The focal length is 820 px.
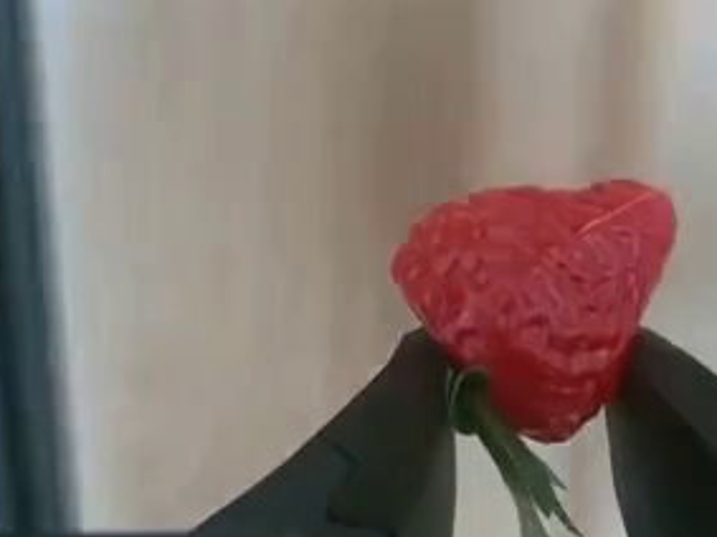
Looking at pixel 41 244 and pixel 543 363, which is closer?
pixel 543 363

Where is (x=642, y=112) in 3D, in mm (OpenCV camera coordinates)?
(44, -24, 121)

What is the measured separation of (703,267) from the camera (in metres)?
0.125

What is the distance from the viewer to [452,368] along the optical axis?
0.305ft

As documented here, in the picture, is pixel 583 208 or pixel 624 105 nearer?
pixel 583 208

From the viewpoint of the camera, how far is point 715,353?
5.07 inches

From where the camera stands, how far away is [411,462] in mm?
70

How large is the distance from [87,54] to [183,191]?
29 millimetres

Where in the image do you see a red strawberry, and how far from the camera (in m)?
(535, 305), 0.091 m

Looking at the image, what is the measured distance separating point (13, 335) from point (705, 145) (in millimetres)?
132

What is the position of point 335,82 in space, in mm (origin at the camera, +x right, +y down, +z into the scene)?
(-3, -30, 134)

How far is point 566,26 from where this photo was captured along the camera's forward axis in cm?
12.0

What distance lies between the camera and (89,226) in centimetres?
15.6

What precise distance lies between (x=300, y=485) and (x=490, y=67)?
3.16 inches

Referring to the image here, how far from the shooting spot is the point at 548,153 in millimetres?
127

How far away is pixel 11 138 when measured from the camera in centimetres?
15.4
